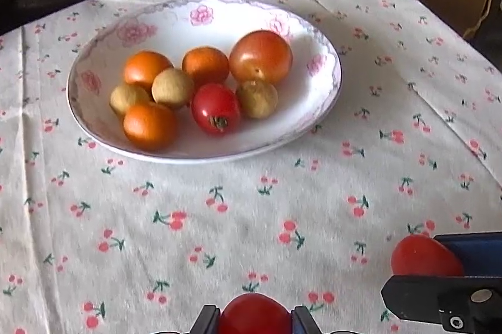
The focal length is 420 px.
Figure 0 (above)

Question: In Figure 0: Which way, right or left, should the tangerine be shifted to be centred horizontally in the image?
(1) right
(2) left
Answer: 1

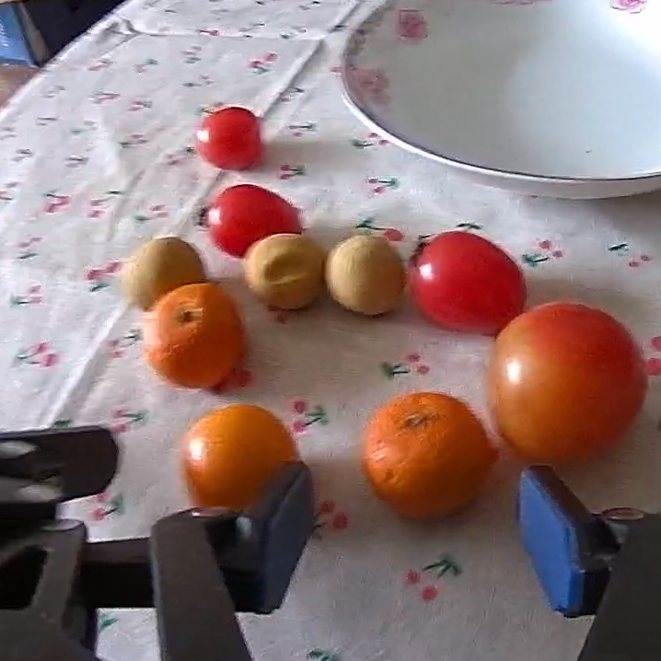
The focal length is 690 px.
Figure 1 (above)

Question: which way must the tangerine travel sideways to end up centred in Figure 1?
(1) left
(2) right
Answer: 1

